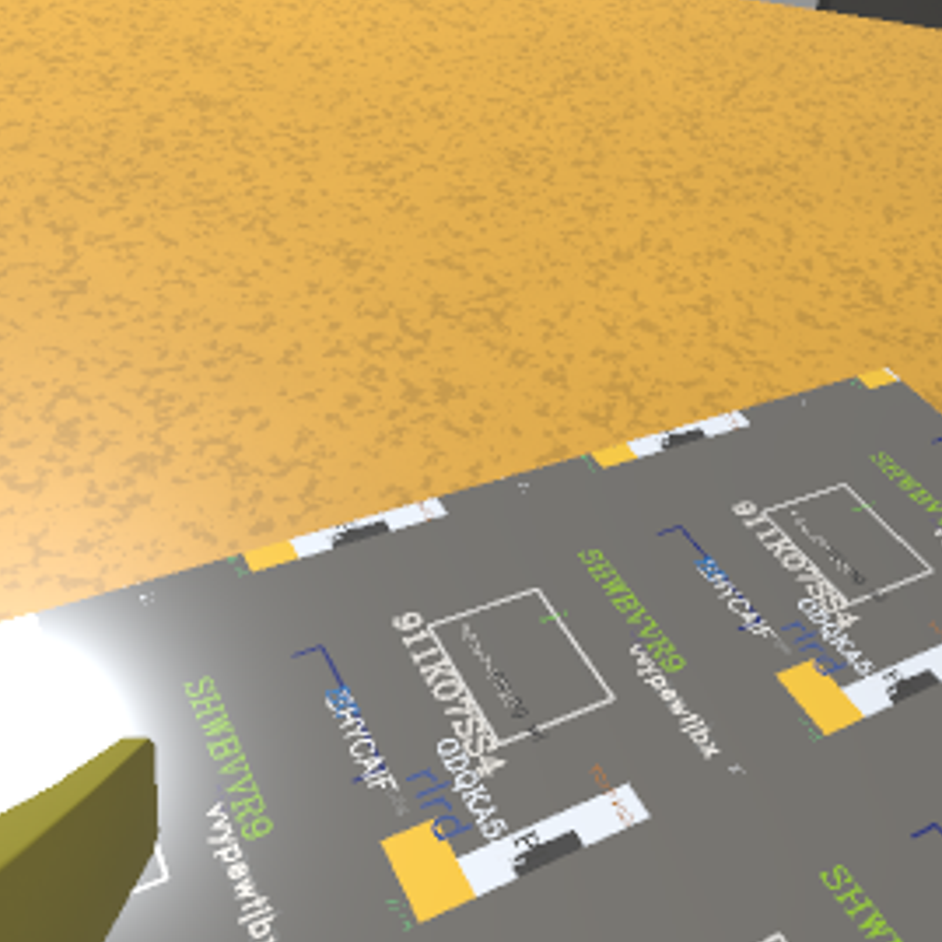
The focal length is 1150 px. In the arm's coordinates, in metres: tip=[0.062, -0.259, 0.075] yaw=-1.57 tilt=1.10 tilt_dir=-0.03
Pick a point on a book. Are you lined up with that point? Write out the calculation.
Book: at (604, 810)
Going straight down, the gripper lands at: (617, 928)
Gap right in the image ~ -0.001 m
Gap up in the image ~ 0.014 m
Image right, in the arm's axes = (cos(yaw), sin(yaw)) = (cos(-1.57), sin(-1.57)) = (0.001, -1.000)
Image up, in the arm's axes = (-sin(yaw), cos(yaw)) = (1.000, 0.001)
Move = gap right * image right + gap up * image up = -0.001 * (0.001, -1.000) + 0.014 * (1.000, 0.001) = (0.014, 0.001) m
Goal = tip + move = (0.062, -0.259) + (0.014, 0.001) = (0.076, -0.258) m
Length of the move = sqrt(0.014**2 + 0.001**2) = 0.014 m
Lined up (within 0.02 m)? 0.014 < 0.02, so yes
